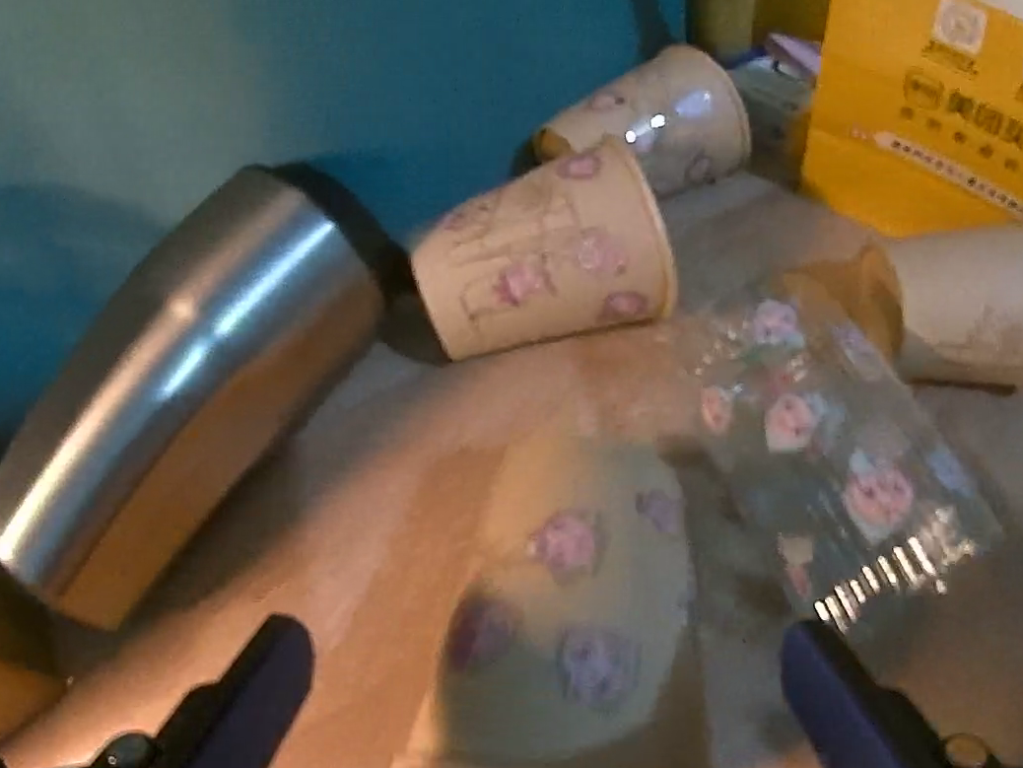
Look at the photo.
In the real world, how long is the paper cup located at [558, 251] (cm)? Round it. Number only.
8
